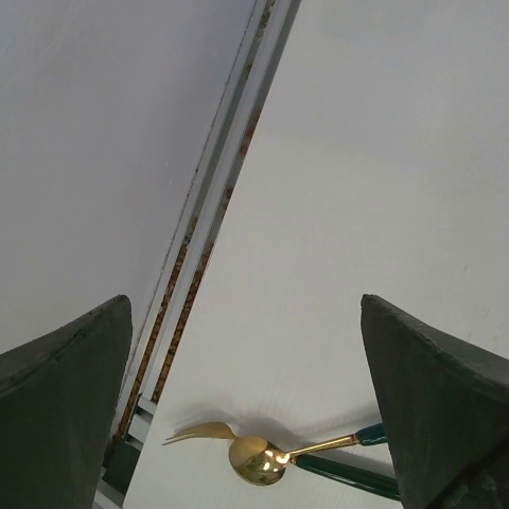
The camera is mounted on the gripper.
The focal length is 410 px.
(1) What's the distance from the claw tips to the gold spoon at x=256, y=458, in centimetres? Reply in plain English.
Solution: The gold spoon at x=256, y=458 sits 21.3 cm from the gripper's fingertips.
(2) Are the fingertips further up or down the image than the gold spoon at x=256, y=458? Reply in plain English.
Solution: The fingertips are further up in the image.
